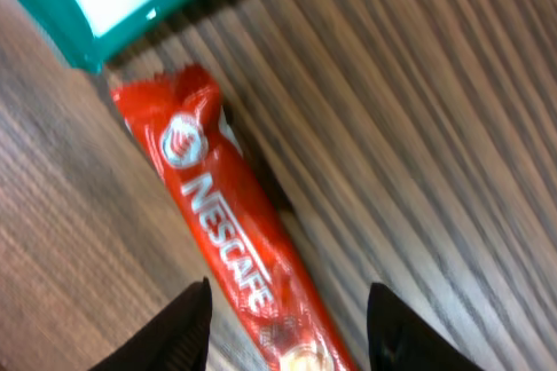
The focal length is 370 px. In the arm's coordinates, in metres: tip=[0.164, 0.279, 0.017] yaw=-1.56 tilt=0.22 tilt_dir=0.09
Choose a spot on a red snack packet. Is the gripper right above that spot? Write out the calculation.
Red snack packet: pixel (169, 105)
Going straight down, the gripper lands at: (289, 261)
Offset right in the image ≈ -0.034 m
Offset up in the image ≈ 0.047 m
Image right, in the arm's axes = (cos(yaw), sin(yaw)) = (cos(-1.56), sin(-1.56)) = (0.011, -1.000)
Image up, in the arm's axes = (-sin(yaw), cos(yaw)) = (1.000, 0.011)
Move = offset right × image right + offset up × image up = -0.034 × (0.011, -1.000) + 0.047 × (1.000, 0.011) = (0.047, 0.035) m
Goal = tip + move = (0.164, 0.279) + (0.047, 0.035) = (0.211, 0.314) m
Distance to move = √(0.047² + 0.035²) = 0.059 m
Lined up (within 0.02 m)? 0.059 ≥ 0.02, so no
